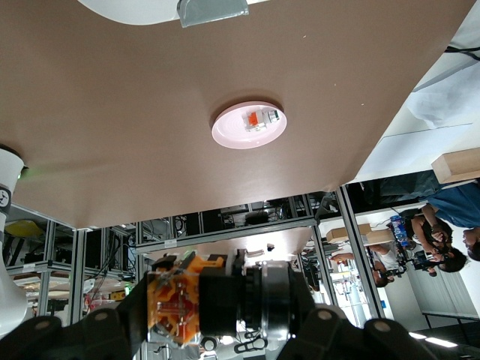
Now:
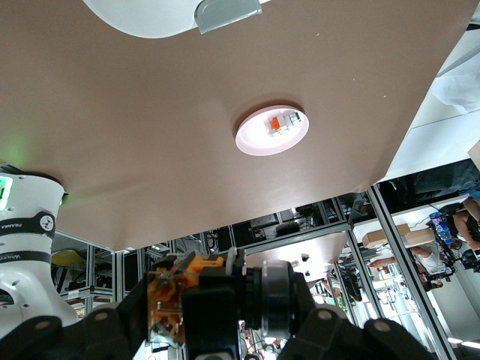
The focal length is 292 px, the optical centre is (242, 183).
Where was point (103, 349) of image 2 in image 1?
on the gripper
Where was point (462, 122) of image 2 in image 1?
[429, 136]
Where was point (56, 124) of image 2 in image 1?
[18, 95]
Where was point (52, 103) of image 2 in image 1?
[14, 72]
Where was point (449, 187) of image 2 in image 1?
[411, 193]
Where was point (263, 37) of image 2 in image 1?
[249, 32]
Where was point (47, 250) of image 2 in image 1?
[1, 227]
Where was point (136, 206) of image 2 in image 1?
[102, 186]
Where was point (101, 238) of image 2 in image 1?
[63, 215]
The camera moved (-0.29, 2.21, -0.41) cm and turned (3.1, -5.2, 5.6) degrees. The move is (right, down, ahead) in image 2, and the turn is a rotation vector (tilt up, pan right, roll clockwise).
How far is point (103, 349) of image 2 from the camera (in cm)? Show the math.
Match in image 1: it moves with the camera, so can't triangulate
Estimated depth ≈ 8.7 cm
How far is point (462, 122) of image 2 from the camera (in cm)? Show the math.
Match in image 1: (429, 136)
Lens distortion: small
Without the rotation = (429, 136) rotated by (-3.1, 5.2, -5.6) degrees = (462, 129)
Parallax in y = 129 - 122 = 7 px, too small to triangulate
Estimated depth ≈ 89.4 cm
